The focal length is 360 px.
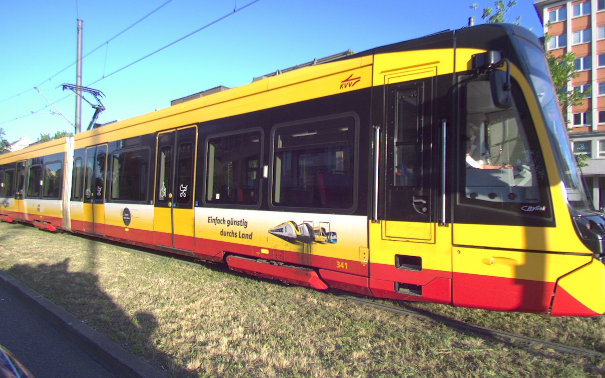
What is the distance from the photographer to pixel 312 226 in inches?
189

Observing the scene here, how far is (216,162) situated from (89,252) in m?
4.01

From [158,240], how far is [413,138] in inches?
224

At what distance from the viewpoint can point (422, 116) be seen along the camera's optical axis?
13.3 feet

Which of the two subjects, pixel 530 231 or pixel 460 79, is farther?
pixel 460 79

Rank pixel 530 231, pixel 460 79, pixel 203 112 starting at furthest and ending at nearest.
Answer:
1. pixel 203 112
2. pixel 460 79
3. pixel 530 231

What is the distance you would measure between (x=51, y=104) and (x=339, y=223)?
21.2 meters

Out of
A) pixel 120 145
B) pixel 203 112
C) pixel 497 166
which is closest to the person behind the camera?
pixel 497 166

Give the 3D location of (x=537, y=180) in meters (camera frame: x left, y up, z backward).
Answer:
(-2.62, 0.09, -4.05)

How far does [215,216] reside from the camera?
6.13m

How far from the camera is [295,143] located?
5.14 metres

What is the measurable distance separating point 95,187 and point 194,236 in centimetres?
464

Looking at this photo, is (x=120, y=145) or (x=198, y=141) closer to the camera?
(x=198, y=141)

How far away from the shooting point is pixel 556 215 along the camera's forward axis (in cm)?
337

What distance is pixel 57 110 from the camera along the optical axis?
64.4 feet

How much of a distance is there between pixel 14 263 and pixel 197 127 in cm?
410

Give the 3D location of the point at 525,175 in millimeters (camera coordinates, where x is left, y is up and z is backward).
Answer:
(-2481, 143, -4046)

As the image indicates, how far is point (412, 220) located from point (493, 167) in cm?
111

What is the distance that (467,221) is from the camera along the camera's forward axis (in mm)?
3730

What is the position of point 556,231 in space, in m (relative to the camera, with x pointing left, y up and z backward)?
(-2.36, -0.38, -3.38)

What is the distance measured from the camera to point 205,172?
252 inches

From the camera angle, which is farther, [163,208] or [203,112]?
[163,208]

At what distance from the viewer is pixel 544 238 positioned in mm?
3401
